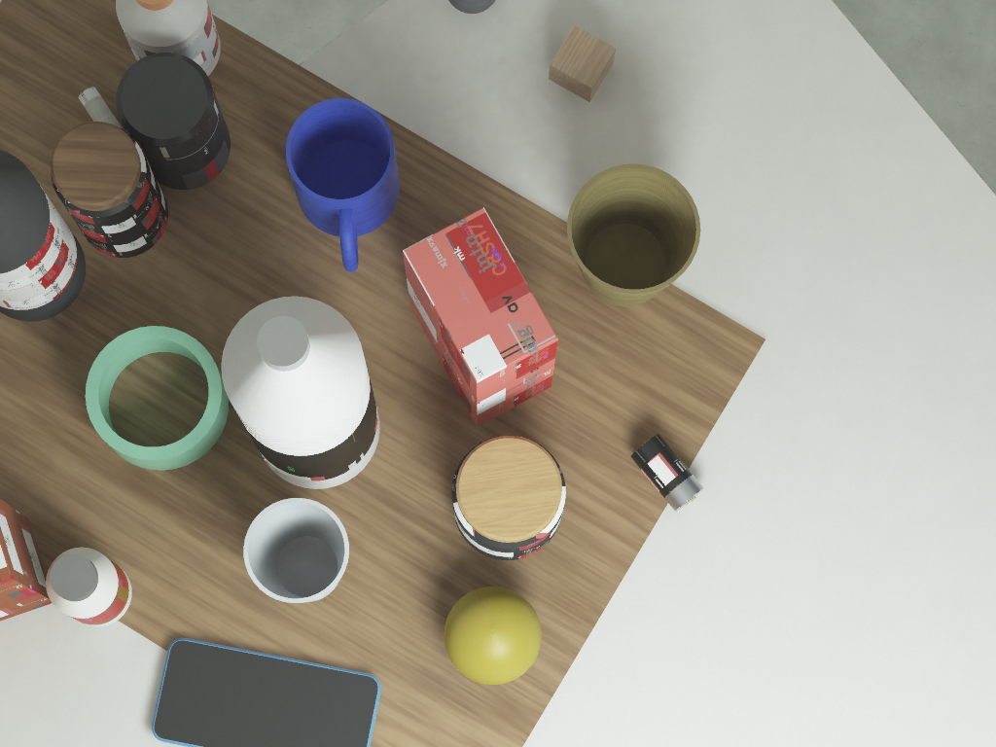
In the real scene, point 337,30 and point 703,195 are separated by 0.96 m, point to point.
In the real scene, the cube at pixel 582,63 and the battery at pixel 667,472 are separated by 0.30 m, point to point.
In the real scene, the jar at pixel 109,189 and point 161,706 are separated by 0.36 m, point to point.
